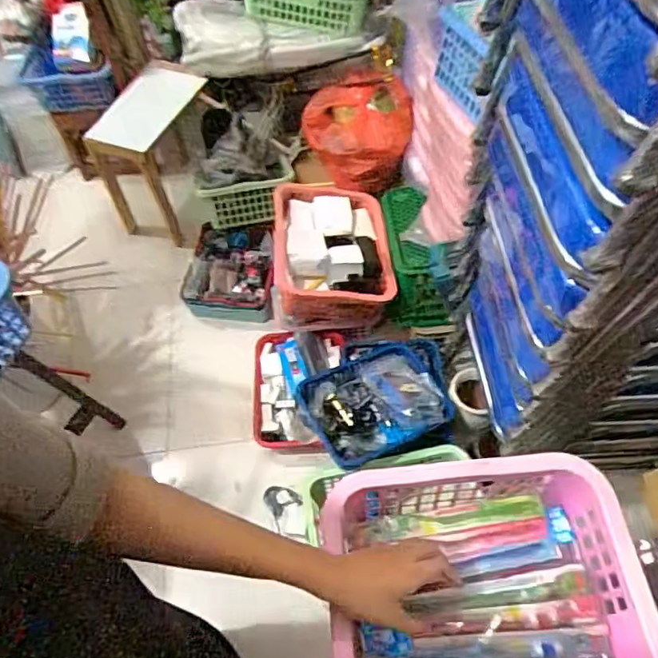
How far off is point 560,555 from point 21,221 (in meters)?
1.314

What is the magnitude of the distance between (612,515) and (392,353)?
94.9 centimetres

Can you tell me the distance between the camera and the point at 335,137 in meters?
1.677

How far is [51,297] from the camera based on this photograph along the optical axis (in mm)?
1551

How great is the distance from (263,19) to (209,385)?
1.134 meters

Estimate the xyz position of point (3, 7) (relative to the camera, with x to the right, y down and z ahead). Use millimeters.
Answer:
(-1055, -1042, 1787)

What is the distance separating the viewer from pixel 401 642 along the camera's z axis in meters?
0.593

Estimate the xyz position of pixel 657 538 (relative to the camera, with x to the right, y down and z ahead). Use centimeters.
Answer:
(63.7, 40.6, 107.5)

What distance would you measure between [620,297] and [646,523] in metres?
0.751

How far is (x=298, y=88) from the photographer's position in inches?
71.70

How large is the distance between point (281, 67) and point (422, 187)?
1.947 feet

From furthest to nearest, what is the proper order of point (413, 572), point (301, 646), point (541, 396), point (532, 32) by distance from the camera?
point (301, 646) > point (541, 396) > point (532, 32) > point (413, 572)

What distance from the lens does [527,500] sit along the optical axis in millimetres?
659

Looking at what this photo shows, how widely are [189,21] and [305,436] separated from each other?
131.0cm

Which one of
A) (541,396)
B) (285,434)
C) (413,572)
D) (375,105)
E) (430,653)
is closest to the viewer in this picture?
(413,572)

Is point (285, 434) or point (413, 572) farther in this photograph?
point (285, 434)

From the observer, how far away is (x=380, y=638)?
0.600 m

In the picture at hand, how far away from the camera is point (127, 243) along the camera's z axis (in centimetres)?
204.6

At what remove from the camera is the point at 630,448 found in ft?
3.352

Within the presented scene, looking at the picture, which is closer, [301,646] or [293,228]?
[301,646]

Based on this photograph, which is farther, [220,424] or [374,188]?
[374,188]

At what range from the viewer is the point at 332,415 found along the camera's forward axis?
140.7 cm

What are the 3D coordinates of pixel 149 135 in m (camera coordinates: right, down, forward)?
(-0.563, -0.606, 1.727)
